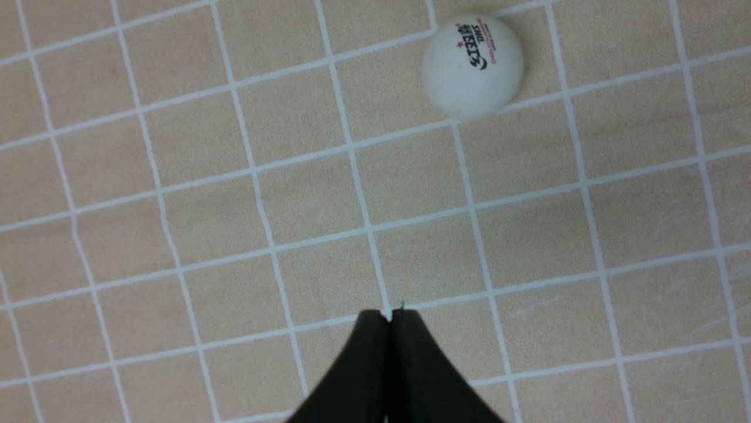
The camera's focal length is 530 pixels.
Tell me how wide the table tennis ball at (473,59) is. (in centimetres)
Something like 4cm.

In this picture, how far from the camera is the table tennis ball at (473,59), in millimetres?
Somewhere near 193mm.

